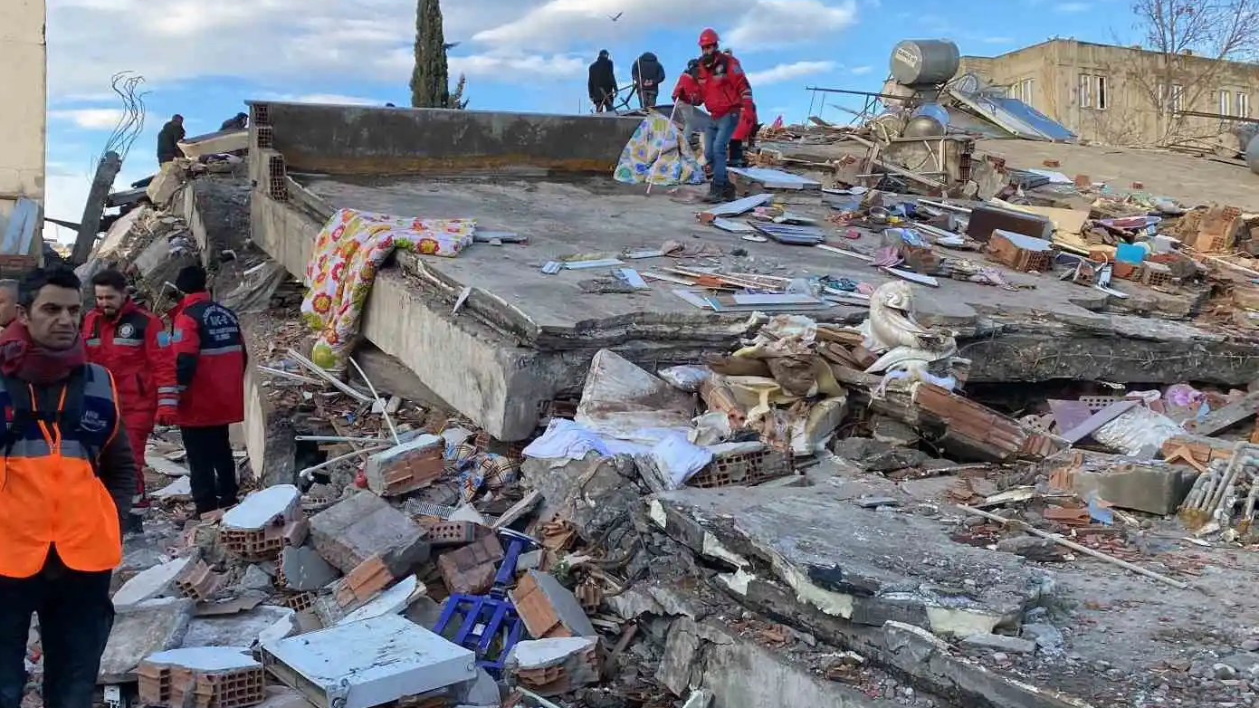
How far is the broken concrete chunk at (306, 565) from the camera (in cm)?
510.9
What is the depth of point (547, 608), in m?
4.47
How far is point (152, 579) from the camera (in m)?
5.03
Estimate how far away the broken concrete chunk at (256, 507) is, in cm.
536.7
